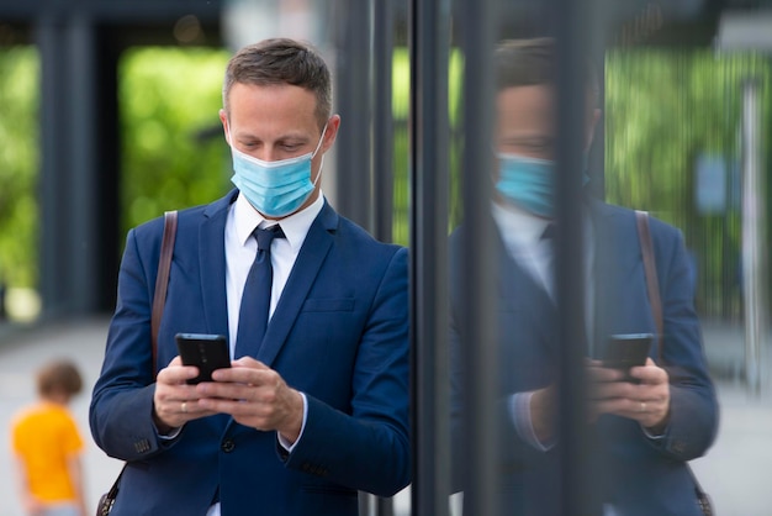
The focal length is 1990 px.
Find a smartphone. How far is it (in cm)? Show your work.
Pixel: (204, 353)
Endpoints: (174, 337), (228, 367)
Size in pixels = √((228 - 174)² + (367 - 337)²) = 62 px
True size ≈ 8.0 cm
Depth = focal length × true size / size in pixels = 1990 × 8.0 / 62 = 256.8 cm
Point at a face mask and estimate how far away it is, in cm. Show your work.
Pixel: (275, 180)
Endpoints: (231, 180), (318, 179)
Size in pixels = √((318 - 231)² + (180 - 179)²) = 87 px
True size ≈ 12.5 cm
Depth = focal length × true size / size in pixels = 1990 × 12.5 / 87 = 285.9 cm
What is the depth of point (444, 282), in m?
2.56
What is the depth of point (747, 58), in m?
2.10
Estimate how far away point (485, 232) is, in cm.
240.3
